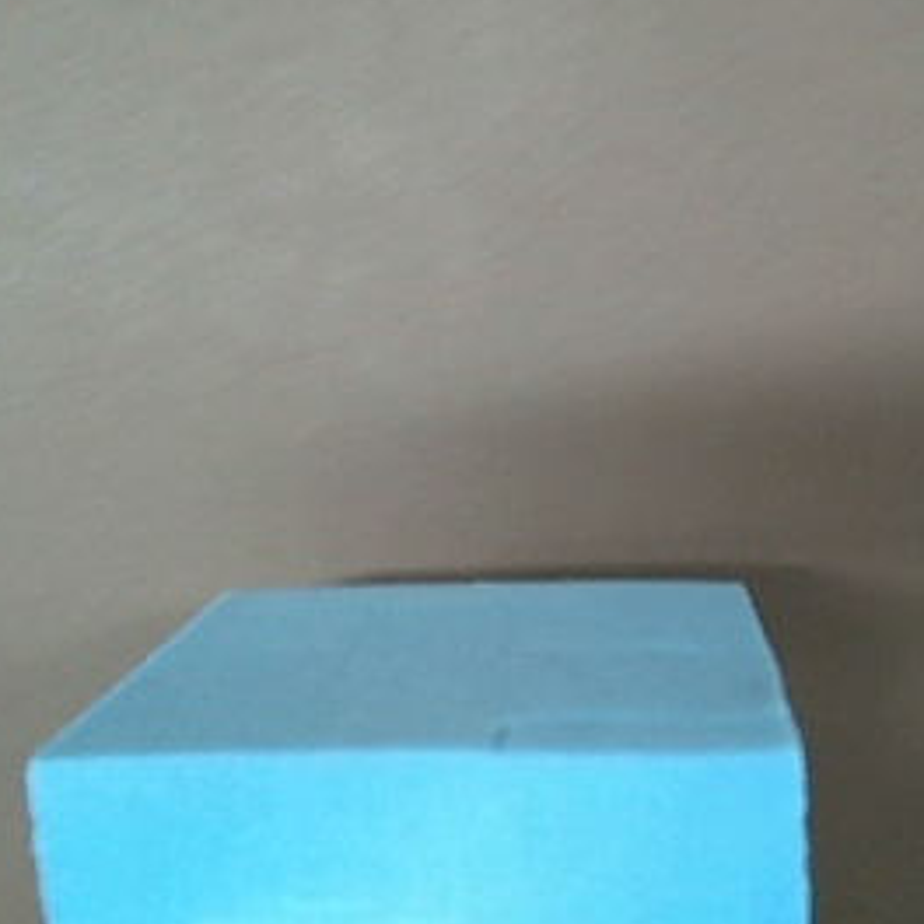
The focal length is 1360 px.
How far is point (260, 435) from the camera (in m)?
0.175
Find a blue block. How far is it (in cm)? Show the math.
Position in the image: (414, 866)
Edge pixels: (47, 918), (807, 850)
Size in the image = √((807 - 47)² + (918 - 850)²) = 763 px
True size ≈ 6.0 cm
Depth = focal length × true size / size in the image = 1360 × 6.0 / 763 = 10.7 cm
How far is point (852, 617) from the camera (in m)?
0.174
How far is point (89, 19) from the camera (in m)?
0.172
